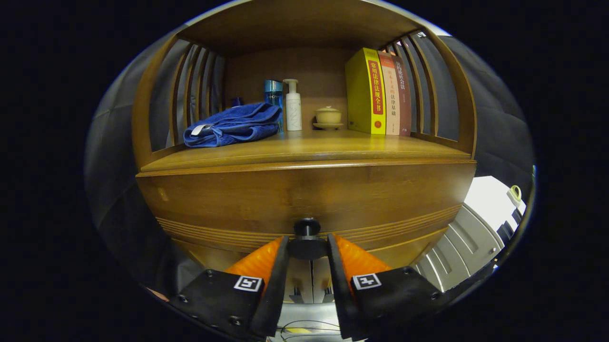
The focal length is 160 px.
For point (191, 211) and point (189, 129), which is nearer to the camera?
point (191, 211)

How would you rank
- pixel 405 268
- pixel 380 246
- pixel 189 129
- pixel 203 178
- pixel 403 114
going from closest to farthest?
pixel 405 268, pixel 203 178, pixel 380 246, pixel 189 129, pixel 403 114

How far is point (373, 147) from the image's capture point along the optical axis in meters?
0.15

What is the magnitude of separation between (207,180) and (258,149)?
66mm

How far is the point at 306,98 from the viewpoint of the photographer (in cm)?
43.4

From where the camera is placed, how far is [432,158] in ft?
0.46

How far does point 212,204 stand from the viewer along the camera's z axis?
140 mm

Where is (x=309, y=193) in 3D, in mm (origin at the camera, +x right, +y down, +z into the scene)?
(1, 16, 138)

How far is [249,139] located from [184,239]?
217mm

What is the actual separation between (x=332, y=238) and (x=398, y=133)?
1.085 ft

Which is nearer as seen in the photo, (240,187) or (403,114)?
(240,187)

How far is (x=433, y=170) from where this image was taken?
0.447 feet

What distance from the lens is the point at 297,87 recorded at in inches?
16.52

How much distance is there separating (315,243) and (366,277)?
2.50 inches

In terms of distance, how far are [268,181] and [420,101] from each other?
15.32 inches

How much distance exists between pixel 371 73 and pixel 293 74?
0.865ft

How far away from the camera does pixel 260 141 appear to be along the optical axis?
9.43 inches

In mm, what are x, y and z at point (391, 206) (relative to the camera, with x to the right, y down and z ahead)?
(89, 36, 148)

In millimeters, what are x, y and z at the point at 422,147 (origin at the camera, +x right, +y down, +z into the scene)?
(158, -47, 170)

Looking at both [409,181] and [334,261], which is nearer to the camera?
[334,261]

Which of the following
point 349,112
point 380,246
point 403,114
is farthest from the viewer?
point 349,112

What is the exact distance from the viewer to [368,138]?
23.1 centimetres

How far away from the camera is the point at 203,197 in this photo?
0.14 meters
